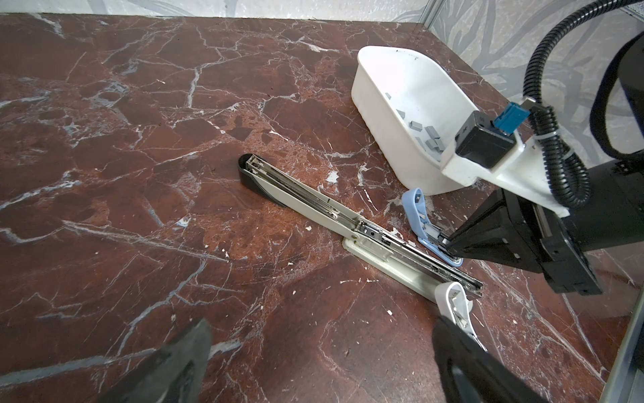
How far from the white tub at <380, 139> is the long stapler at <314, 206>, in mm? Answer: They're about 157 millimetres apart.
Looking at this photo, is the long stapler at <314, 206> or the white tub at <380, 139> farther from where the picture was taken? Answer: Probably the white tub.
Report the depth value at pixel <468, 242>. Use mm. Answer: The camera is 234 millimetres from pixel <468, 242>.
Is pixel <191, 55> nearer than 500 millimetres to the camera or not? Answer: Yes
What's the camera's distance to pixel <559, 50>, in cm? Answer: 52.2 centimetres from the camera.
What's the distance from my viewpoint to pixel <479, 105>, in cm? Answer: Depth: 50.8 centimetres.
